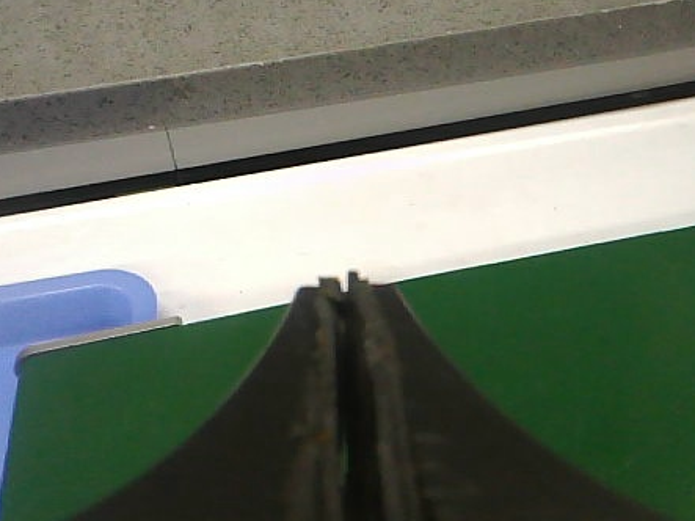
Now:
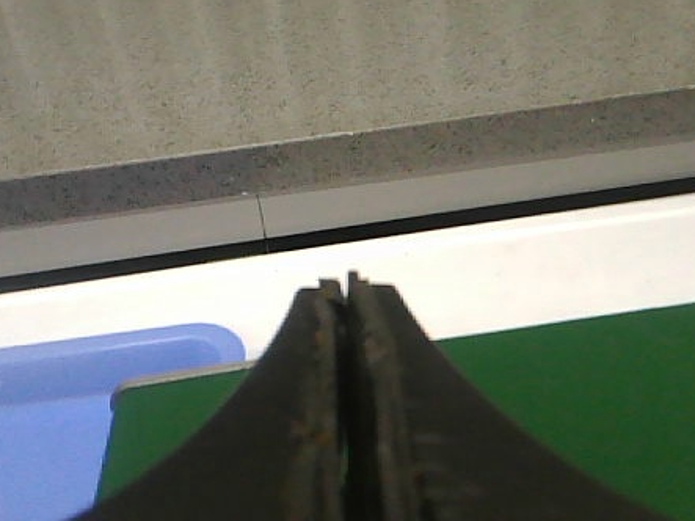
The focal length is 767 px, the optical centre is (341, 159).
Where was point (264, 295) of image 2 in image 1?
[177, 234]
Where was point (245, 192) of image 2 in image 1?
[151, 125]
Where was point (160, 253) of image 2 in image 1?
[65, 187]
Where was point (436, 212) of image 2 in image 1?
[351, 138]
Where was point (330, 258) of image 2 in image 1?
[242, 190]
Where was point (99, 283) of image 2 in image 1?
[0, 220]
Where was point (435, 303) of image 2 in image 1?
[350, 239]
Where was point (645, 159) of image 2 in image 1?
[556, 82]
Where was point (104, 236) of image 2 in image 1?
[1, 172]
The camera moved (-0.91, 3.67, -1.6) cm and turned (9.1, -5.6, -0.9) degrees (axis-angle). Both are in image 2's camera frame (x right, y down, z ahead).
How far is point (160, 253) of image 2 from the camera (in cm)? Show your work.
In image 1: (65, 187)
Lens distortion: small
With the camera's turn undone = (65, 187) rotated by (-9.1, 5.6, 0.9) degrees = (142, 304)
Disparity in y = 304 - 253 = 51 px
Pixels from centre = 304 - 159 = 145 px
Depth = (focal length * move down - pixels from centre * move ahead) / disparity = (767 * 3.67 - 145 * (-1.6)) / 51 = (2814.89 - (-232)) / 51 = 3046.89 / 51 = 59.7 cm
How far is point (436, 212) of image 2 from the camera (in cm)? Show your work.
In image 1: (351, 138)
Lens distortion: small
With the camera's turn undone = (351, 138) rotated by (-9.1, 5.6, 0.9) degrees = (426, 262)
Disparity in y = 262 - 212 = 50 px
Pixels from centre = 262 - 159 = 103 px
Depth = (focal length * move down - pixels from centre * move ahead) / disparity = (767 * 3.67 - 103 * (-1.6)) / 50 = (2814.89 - (-164.8)) / 50 = 2979.69 / 50 = 59.6 cm
